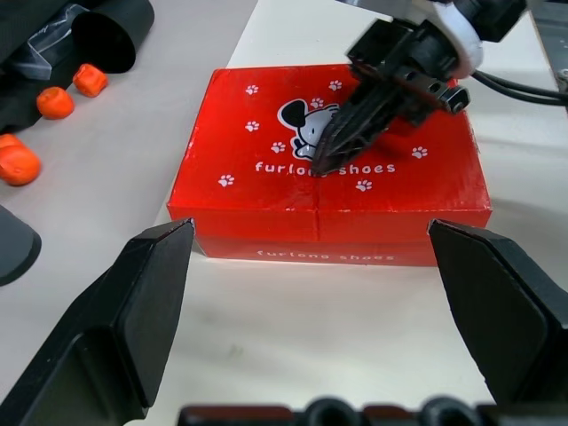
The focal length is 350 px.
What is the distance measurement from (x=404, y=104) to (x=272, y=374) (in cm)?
18.6

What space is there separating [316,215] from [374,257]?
65 mm

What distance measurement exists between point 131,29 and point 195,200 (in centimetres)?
32.1

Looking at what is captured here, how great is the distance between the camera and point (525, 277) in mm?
65

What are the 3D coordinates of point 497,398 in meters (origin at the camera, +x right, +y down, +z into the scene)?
(0.045, 0.039, 0.073)

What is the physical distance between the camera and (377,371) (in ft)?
0.716

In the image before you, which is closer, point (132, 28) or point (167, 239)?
point (167, 239)

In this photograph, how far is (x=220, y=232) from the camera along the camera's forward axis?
24.0 cm

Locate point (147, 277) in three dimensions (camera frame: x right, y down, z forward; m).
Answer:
(-0.027, 0.013, 0.069)

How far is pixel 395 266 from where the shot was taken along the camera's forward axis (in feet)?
0.839

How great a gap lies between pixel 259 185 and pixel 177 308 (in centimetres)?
14.2

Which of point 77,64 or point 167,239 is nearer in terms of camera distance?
point 167,239

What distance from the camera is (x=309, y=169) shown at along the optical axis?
8.84 inches

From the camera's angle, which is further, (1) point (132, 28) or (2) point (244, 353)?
(1) point (132, 28)

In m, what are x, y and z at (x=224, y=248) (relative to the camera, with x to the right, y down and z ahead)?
(-0.044, 0.026, 0.261)

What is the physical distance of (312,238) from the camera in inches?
9.16

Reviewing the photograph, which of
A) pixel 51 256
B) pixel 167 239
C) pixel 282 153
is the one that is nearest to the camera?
pixel 167 239

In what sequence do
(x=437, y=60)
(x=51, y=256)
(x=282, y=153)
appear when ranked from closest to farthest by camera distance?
(x=437, y=60)
(x=282, y=153)
(x=51, y=256)

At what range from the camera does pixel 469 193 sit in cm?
20.3

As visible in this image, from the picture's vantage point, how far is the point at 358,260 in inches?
9.92

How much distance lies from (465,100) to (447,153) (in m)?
0.050

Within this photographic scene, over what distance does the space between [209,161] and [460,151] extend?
16.2 cm

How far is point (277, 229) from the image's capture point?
22.8cm
